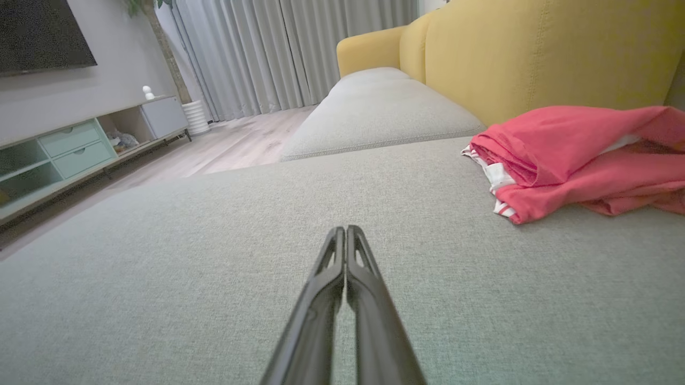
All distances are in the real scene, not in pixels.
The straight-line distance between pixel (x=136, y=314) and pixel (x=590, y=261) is 0.367 m.
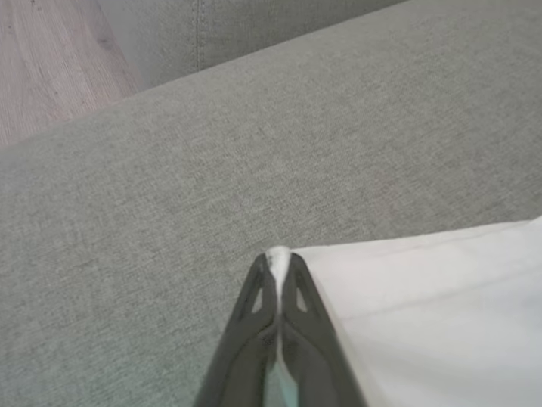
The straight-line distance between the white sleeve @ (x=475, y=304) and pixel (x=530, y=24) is 0.179 m.
